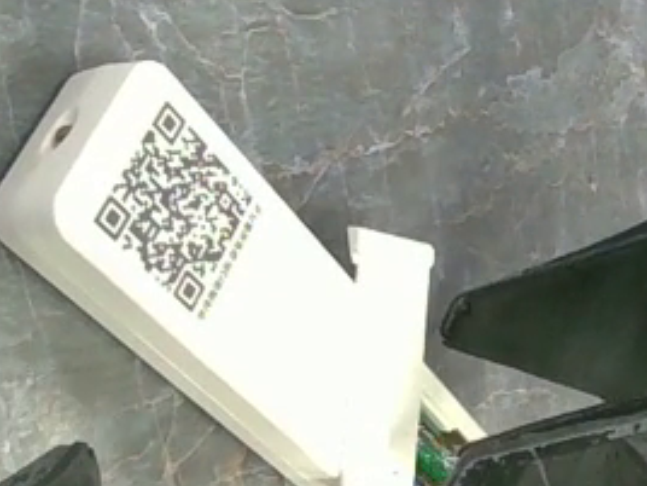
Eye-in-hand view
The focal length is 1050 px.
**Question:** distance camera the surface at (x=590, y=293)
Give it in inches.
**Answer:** About 10.2in from the camera.

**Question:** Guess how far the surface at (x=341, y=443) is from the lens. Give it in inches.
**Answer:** Close to 8.2in.

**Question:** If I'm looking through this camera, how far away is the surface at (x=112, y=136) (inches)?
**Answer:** 6.5in from the camera.

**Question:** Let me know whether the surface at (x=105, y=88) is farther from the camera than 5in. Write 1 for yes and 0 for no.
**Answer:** 1

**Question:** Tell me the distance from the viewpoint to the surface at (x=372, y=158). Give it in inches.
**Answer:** Close to 9.8in.

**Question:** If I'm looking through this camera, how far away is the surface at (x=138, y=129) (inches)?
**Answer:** That's 6.7in.

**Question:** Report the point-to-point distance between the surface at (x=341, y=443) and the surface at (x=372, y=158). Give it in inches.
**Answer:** Around 2.9in.

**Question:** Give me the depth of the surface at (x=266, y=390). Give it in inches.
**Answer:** It's roughly 7.5in from the lens.

